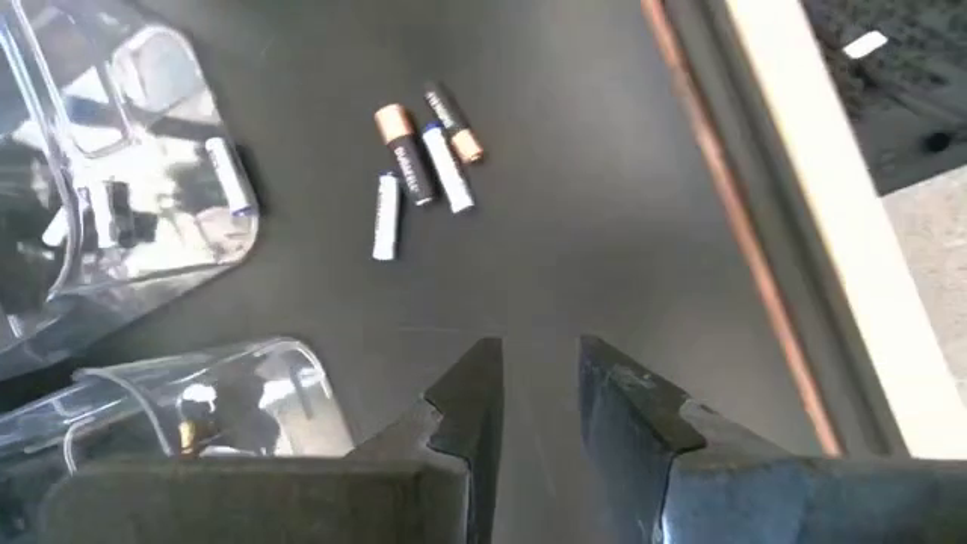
Q1. How far to the side of the end effector does the white blue-tipped battery at (451, 176) lie, in mm? Number only. Count left as positive.
A1. 28

Q2. Where does the Duracell battery at (395, 126) sit relative to the end effector, in its frame, along all three axes, in mm? Number only. Positive means left and down and forward.
A2. (56, -40, 151)

Q3. find the forward offset of the white blue-tipped battery at (451, 176) from the fingertips along the approach axis
Use mm. Number only.
A3. 140

Q4. Does pointing the jaws straight at the white blue-tipped battery at (451, 176) require an upward or a downward shift in the gripper camera image?
A4. up

